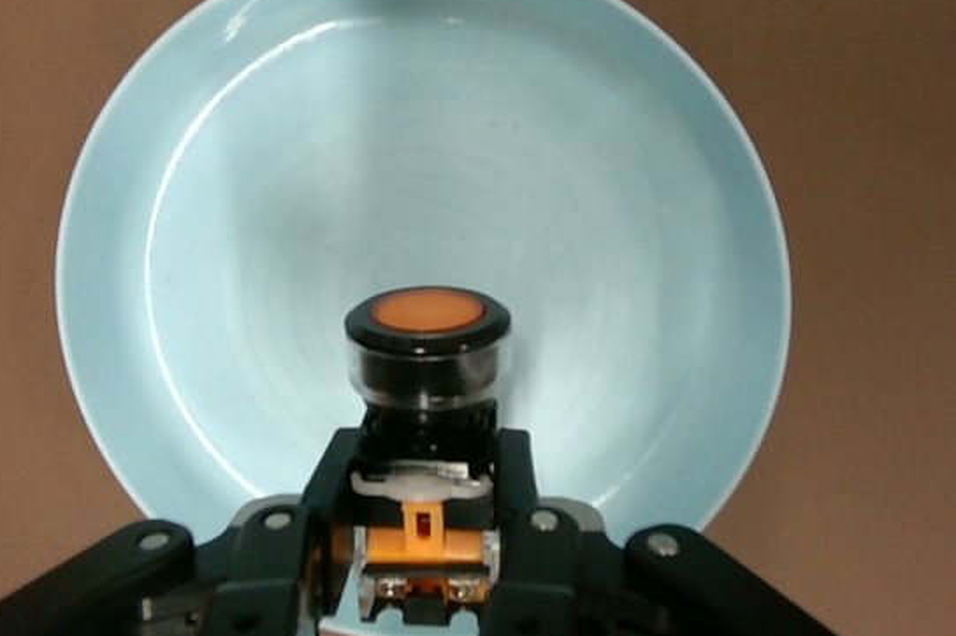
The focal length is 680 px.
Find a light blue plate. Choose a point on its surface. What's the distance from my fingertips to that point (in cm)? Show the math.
Where the fingertips would meet: at (428, 491), depth ≈ 16.4 cm
Light blue plate: at (389, 113), depth ≈ 17.2 cm
Forward = object depth - fingertip depth = 17.2 - 16.4 = 0.8 cm
Right of the fingertips ≈ -1.0 cm
Down from the fingertips ≈ -9.3 cm
Total distance = √(forward² + right² + down²) = √(0.8² + (-1.0)² + (-9.3)²) = 9.4 cm
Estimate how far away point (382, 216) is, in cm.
17.7
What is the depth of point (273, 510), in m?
0.120
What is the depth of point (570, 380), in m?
0.184
